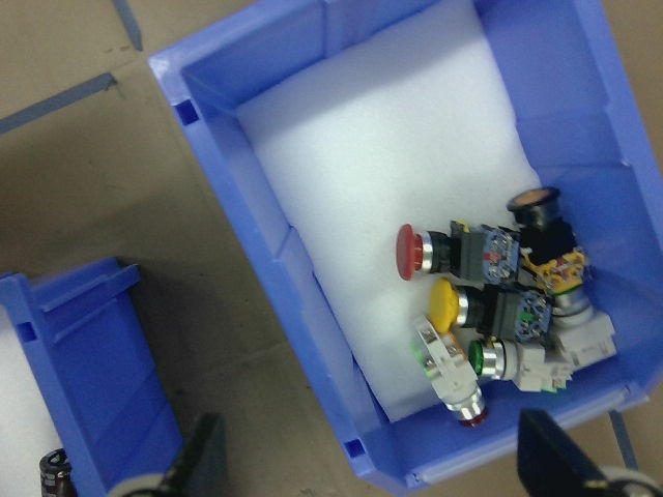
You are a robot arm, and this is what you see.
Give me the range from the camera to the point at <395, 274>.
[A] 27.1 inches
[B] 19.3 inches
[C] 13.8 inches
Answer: C
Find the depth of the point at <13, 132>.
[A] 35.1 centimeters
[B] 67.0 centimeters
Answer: A
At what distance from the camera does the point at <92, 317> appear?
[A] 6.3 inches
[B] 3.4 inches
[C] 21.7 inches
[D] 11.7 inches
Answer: D
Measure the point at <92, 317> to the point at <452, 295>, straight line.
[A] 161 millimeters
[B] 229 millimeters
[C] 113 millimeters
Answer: B
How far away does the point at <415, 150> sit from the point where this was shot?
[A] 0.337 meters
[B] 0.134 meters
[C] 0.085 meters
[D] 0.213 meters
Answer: A
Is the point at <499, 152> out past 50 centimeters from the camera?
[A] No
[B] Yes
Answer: A
